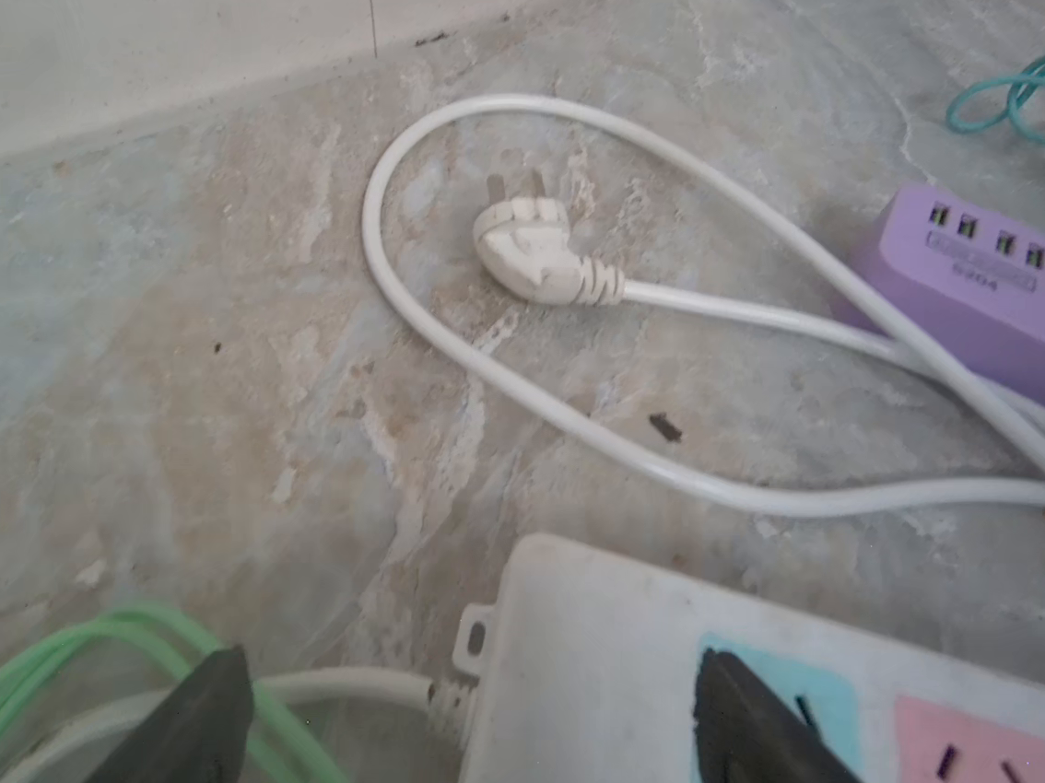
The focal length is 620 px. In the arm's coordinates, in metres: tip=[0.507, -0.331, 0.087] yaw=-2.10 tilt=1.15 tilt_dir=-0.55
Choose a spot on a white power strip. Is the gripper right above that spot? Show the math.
White power strip: pixel (991, 756)
Spot straight below the gripper: (450, 749)
Error right in the picture ≈ 0.109 m
Error up in the picture ≈ -0.006 m
Picture right, in the arm's axes = (cos(yaw), sin(yaw)) = (cos(-2.10), sin(-2.10)) = (-0.505, -0.863)
Picture up, in the arm's axes = (-sin(yaw), cos(yaw)) = (0.863, -0.505)
Move = error right × picture right + error up × picture up = 0.109 × (-0.505, -0.863) + (-0.006) × (0.863, -0.505) = (-0.060, -0.091) m
New position = tip + move = (0.507, -0.331) + (-0.060, -0.091) = (0.447, -0.422) m
Distance to move = √((-0.060)² + (-0.091)²) = 0.109 m
Lined up (within 0.02 m)? 0.109 ≥ 0.02, so no
